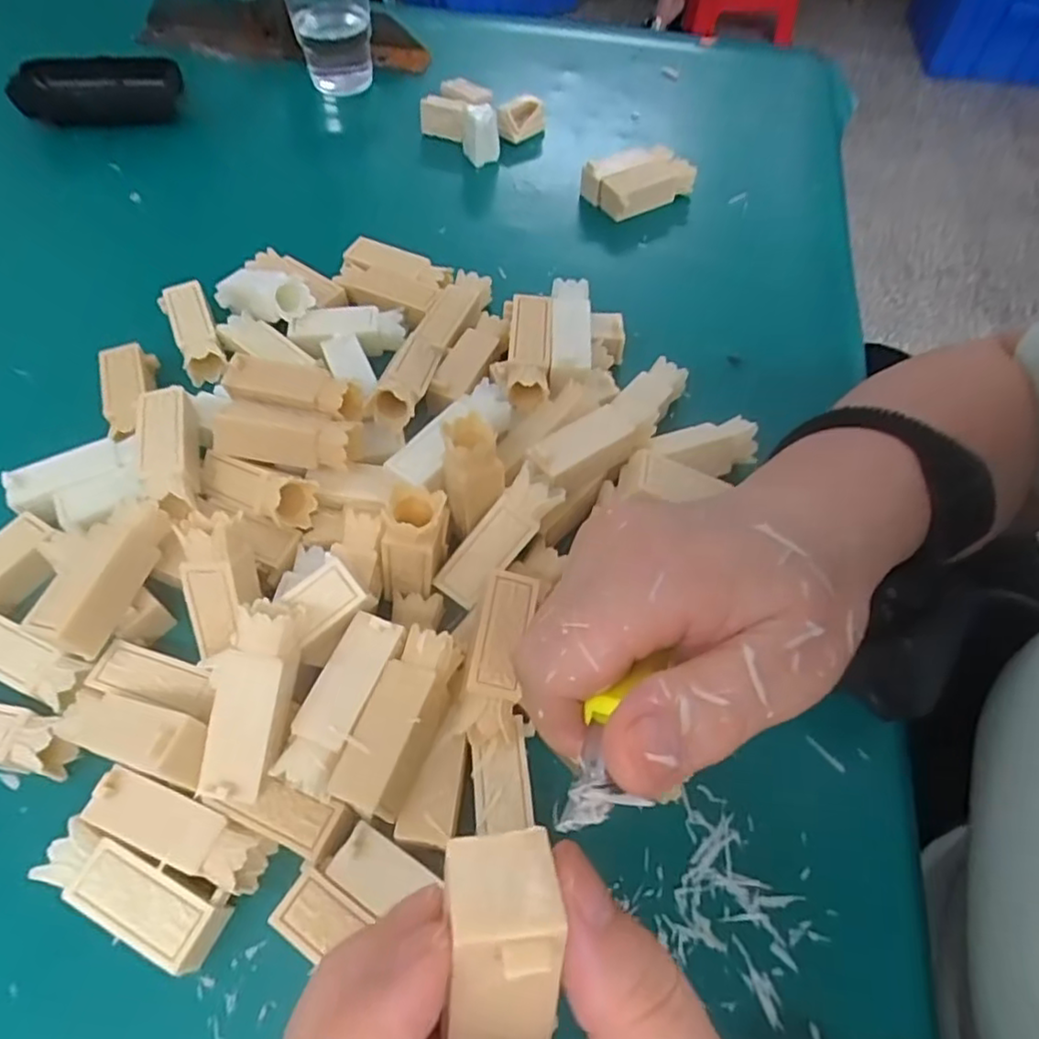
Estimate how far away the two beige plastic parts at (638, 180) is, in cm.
42.6
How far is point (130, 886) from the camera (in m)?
0.206
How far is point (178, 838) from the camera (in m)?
0.215
